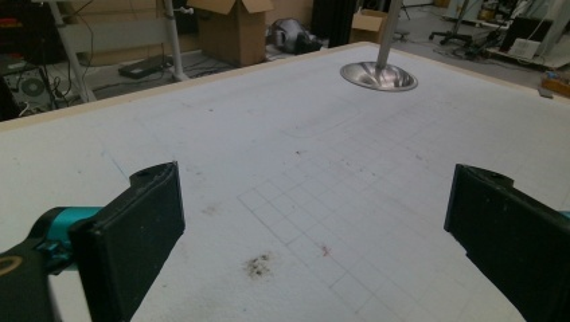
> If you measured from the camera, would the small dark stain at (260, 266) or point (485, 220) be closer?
Point (485, 220)
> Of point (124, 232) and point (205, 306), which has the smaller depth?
Point (124, 232)
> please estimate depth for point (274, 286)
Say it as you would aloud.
Twenty-one centimetres
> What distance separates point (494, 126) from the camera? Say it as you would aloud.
Forty-three centimetres
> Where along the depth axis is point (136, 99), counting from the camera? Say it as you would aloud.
Forty-four centimetres
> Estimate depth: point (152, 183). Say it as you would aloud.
Seven centimetres
